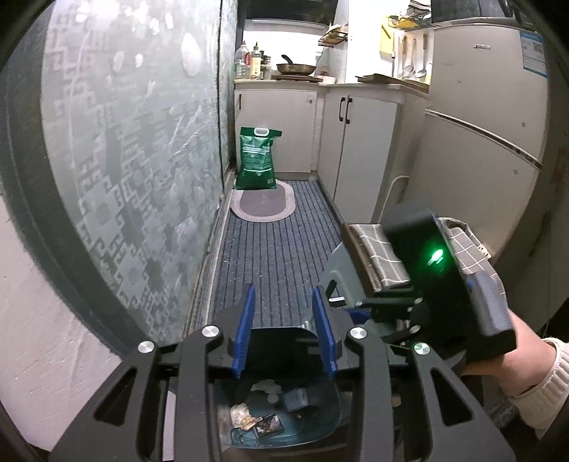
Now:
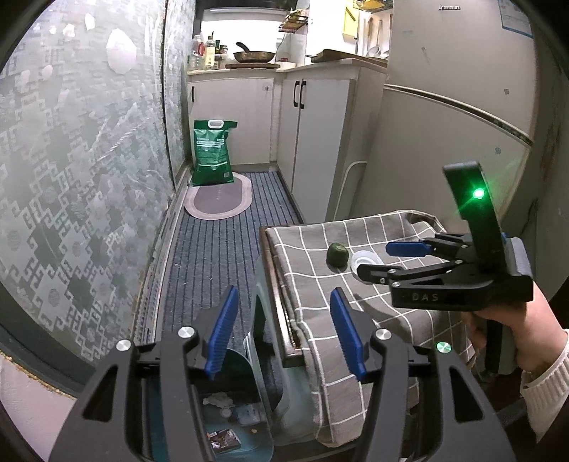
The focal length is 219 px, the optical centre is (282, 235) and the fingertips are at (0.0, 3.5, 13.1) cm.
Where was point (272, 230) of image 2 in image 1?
[355, 226]
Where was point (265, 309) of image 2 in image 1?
[343, 289]
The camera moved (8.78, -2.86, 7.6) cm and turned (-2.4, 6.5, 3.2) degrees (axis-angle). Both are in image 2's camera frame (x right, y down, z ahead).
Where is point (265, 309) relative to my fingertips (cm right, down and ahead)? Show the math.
Match in image 1: (343, 289)
Lens distortion: too large to triangulate
Depth by eye ≈ 28.2 cm
Right of the camera ≈ -2.3 cm
Down from the camera ≈ 9.9 cm
From the fingertips = (right, down, depth) − fingertips = (-2.3, 9.9, 28.2) − (0.0, 3.5, 13.1) = (-2.3, 6.4, 15.1) cm
Is that point where the fingertips would close? no
